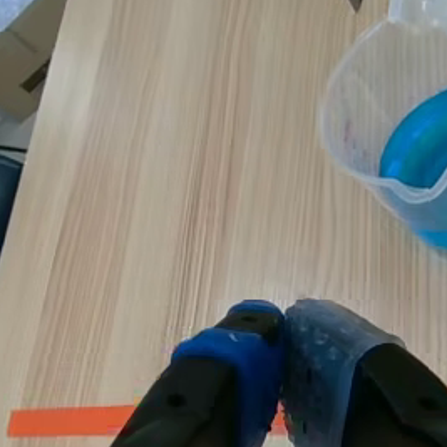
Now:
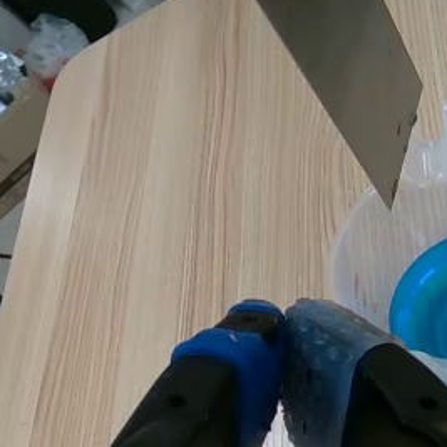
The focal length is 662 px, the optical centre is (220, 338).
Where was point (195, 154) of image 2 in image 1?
[213, 23]
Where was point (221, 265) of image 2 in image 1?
[232, 129]
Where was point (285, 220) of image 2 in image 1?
[295, 85]
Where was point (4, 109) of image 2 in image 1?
out of view
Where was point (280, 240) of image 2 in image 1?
[289, 104]
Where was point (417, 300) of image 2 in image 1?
[408, 152]
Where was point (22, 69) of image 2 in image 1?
out of view
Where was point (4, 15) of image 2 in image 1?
out of view
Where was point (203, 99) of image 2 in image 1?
out of view
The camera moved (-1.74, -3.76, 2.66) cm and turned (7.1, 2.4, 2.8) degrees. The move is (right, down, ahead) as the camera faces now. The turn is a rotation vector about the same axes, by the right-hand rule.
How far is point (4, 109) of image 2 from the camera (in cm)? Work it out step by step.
In image 1: out of view, so can't triangulate
Depth by eye: about 192.1 cm
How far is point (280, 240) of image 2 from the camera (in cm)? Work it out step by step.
In image 1: (289, 104)
Lens distortion: small
Corrected for the turn = (289, 104) rotated by (-7.1, -2.4, -2.8) degrees = (250, 191)
Shift in y = 191 - 240 = -49 px
Pixels from centre = 191 - 338 = -147 px
Depth = (focal length * move down - pixels from centre * move ahead) / shift = (662 * (-3.76) - (-147) * 2.66) / (-49) = (-2489.12 - (-391.02)) / (-49) = -2098.1 / (-49) = 42.8 cm
